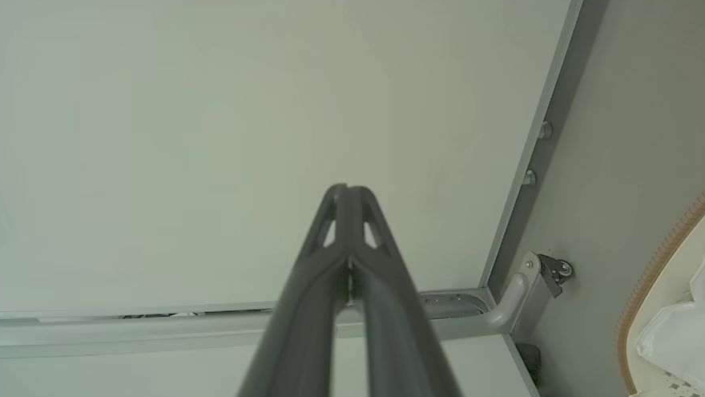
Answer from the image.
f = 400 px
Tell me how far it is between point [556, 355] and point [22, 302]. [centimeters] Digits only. 109.3
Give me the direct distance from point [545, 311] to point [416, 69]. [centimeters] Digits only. 57.3
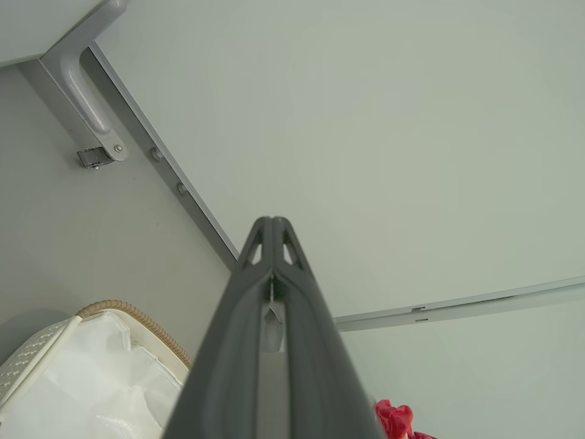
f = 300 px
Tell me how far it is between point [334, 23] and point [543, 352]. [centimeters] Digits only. 105.1
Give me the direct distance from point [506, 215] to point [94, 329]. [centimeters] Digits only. 78.6
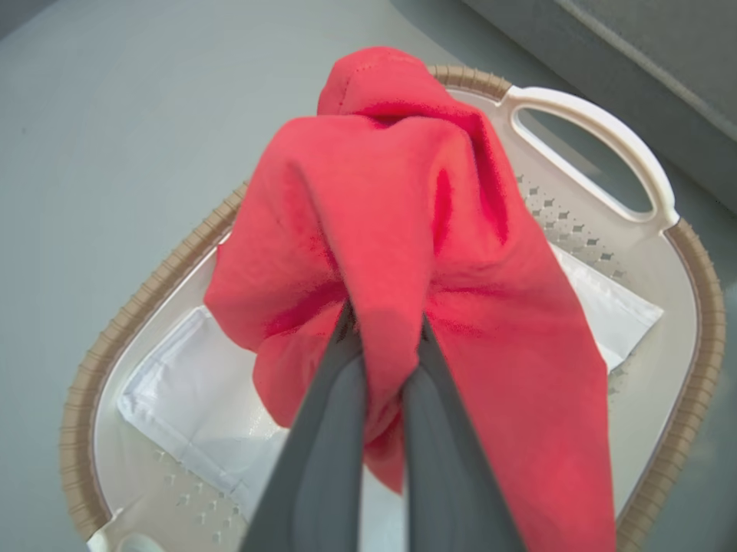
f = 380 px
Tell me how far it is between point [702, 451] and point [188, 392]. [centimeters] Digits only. 43.2
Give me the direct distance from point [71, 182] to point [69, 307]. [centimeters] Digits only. 11.8
